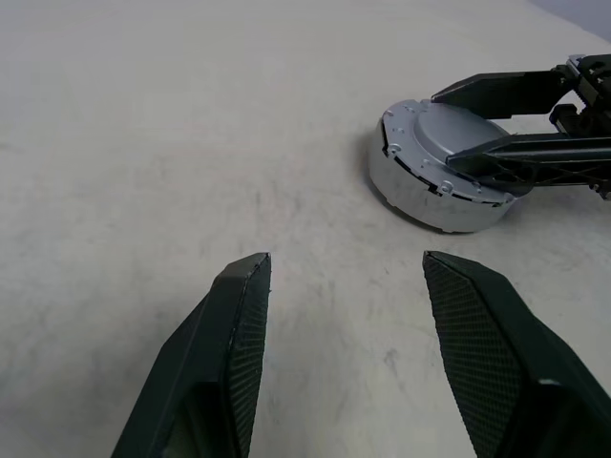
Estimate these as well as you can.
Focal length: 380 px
Prompt: How far apart are the spot at (459, 233) and the housing seen at (433, 172) in real space, point to point?
1) 1.9 inches
2) 1.1 inches
3) 5.1 inches
4) 3.1 inches
Response: 1)

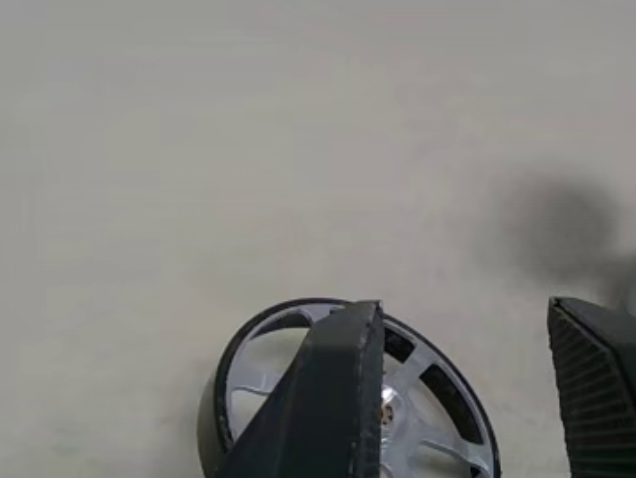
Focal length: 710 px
Prompt: How far apart are the spot at (161, 275) and the shiny silver spoked rotor seen at (405, 428) in real space, point to point?
1) 2.0 inches
2) 0.9 inches
3) 0.4 inches
4) 4.3 inches
Response: 4)

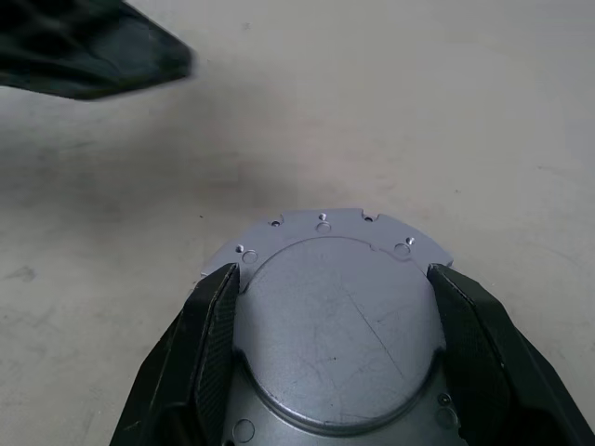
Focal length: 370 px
Prompt: How far apart are the motor housing seen at (335, 316) and the spot at (380, 313) in real space, point to point?
Response: 0.5 inches

